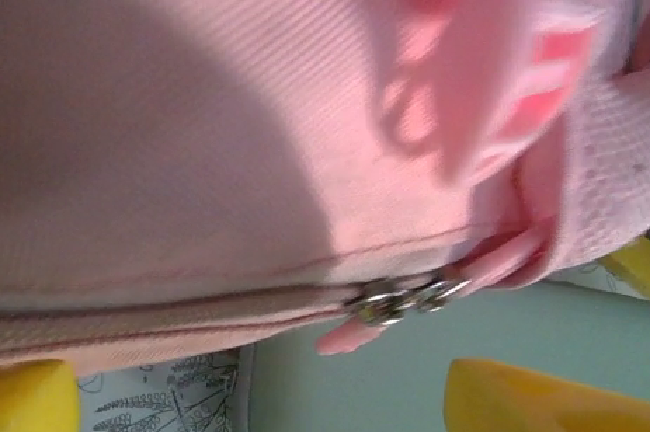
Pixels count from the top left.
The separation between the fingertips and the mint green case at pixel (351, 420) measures 8.5 cm.
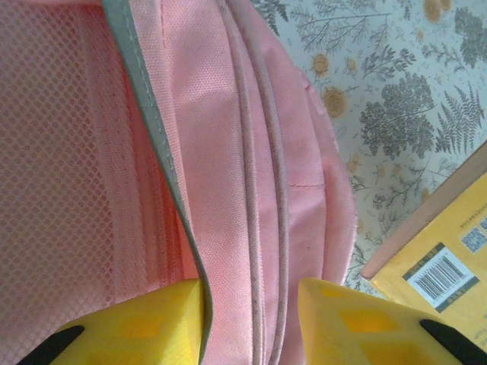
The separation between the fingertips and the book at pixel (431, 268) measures 15.4 cm.
